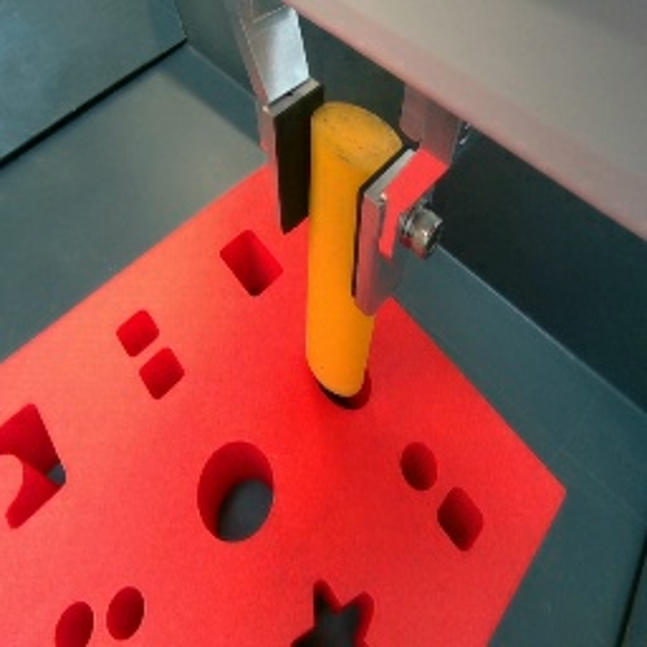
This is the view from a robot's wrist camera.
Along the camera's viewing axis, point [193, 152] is 34.7 cm out.
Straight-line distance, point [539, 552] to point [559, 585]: 1.5 cm.
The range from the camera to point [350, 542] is 17.7 cm.
